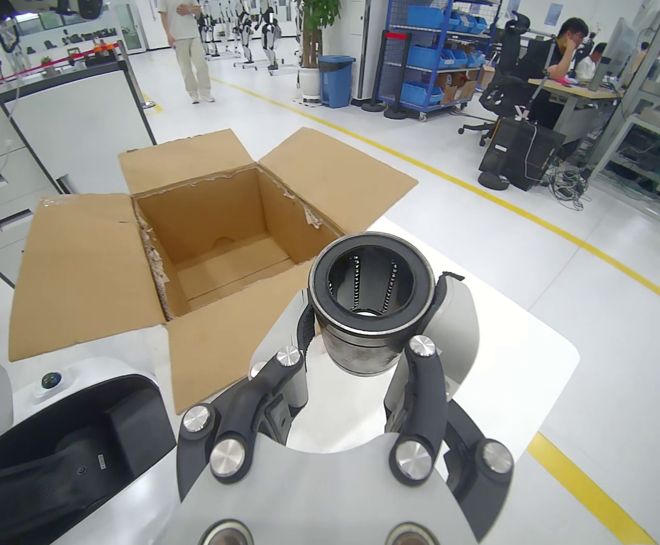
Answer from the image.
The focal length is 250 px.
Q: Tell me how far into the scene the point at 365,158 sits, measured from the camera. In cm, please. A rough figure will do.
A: 40 centimetres
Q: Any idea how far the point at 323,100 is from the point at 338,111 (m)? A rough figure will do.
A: 0.37 metres
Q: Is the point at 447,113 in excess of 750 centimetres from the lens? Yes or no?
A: no
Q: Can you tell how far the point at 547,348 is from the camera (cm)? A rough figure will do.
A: 42 centimetres
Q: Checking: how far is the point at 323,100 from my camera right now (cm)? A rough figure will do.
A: 357 centimetres
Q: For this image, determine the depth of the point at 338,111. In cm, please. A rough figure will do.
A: 341 centimetres
